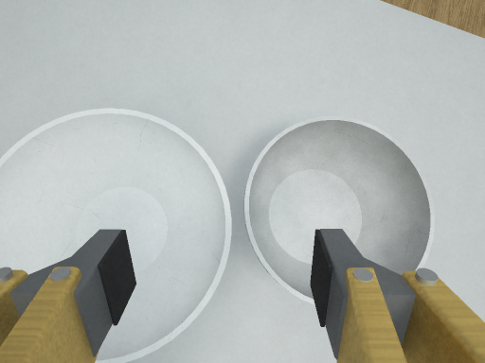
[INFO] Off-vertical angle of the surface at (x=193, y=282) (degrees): 45°
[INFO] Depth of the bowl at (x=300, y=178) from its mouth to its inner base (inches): 2 inches
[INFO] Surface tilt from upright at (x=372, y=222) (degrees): 43°
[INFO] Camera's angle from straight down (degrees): 13°
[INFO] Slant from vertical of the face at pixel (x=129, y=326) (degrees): 47°
